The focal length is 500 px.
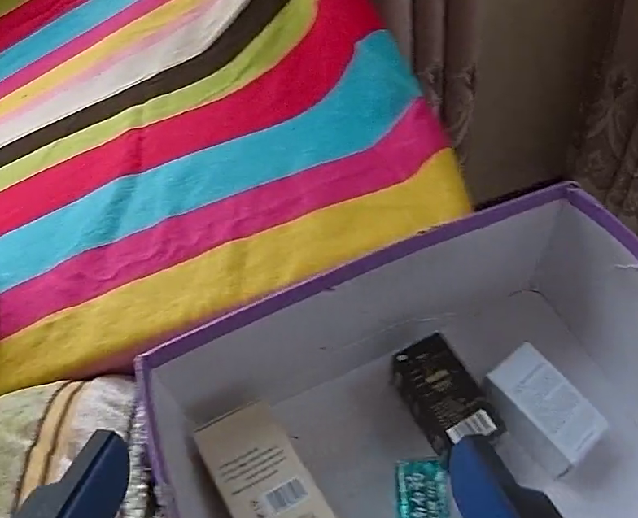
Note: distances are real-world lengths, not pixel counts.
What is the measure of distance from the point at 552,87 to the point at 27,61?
33.59 inches

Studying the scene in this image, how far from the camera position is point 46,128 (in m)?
0.434

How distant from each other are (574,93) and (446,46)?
0.352m

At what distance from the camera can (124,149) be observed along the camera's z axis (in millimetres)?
384

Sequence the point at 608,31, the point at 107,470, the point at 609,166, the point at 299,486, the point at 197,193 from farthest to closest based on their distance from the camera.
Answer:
the point at 609,166
the point at 608,31
the point at 197,193
the point at 299,486
the point at 107,470

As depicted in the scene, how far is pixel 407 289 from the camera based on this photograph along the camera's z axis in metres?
0.310

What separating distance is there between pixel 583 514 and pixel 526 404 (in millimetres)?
89

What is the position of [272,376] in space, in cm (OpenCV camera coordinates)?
(-2.9, 7.4, 30.9)

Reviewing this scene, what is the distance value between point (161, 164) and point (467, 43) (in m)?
0.513

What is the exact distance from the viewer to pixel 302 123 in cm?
37.7

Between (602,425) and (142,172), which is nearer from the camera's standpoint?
(602,425)

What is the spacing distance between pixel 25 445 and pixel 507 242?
302 mm

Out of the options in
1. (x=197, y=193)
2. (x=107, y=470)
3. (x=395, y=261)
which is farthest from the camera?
(x=197, y=193)

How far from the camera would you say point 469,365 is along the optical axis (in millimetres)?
344

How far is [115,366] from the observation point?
0.863 ft

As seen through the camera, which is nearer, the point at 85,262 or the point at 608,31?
the point at 85,262

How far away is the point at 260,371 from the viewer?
0.298 metres

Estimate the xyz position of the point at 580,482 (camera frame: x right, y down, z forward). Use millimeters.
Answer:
(177, 145, 277)

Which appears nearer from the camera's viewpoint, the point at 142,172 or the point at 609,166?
the point at 142,172

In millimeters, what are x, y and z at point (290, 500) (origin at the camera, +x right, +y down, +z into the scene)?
(-14, 131, 250)

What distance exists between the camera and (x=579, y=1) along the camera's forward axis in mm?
694

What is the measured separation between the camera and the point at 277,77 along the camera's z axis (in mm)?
407

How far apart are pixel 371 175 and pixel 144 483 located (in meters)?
0.234
